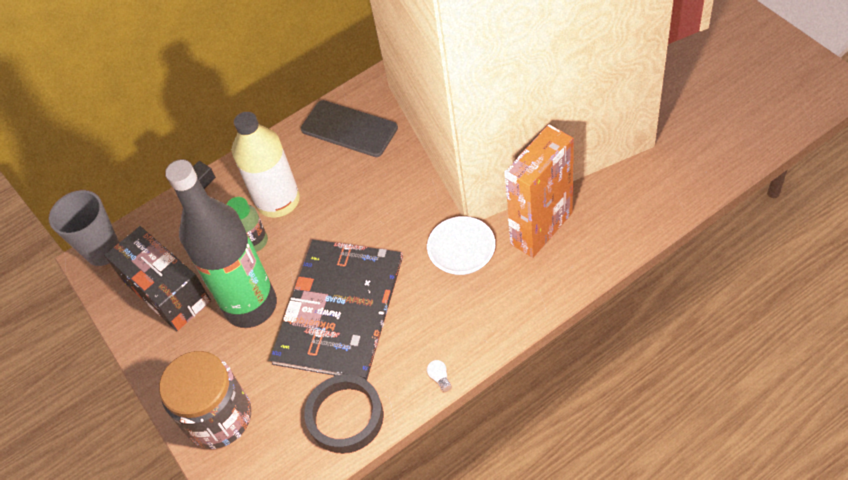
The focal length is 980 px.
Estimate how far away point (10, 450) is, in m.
2.154
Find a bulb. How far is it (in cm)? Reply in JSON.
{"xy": [439, 374], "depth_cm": 122.8}
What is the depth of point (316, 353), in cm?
127.3
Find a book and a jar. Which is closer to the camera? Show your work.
Book: at (337, 309), depth: about 130.6 cm
Jar: at (205, 399), depth: about 114.8 cm
Comparison: 114.8 < 130.6
Answer: jar
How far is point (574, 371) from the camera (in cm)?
210.1
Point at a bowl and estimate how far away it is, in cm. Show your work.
Location: (461, 245)
Edge pixels: (428, 246), (494, 246)
Size in pixels = 494 - 428 = 66 px
Physical size: about 9.0 cm
Depth = focal length * physical size / size in pixels = 980 * 9.0 / 66 = 133.6 cm
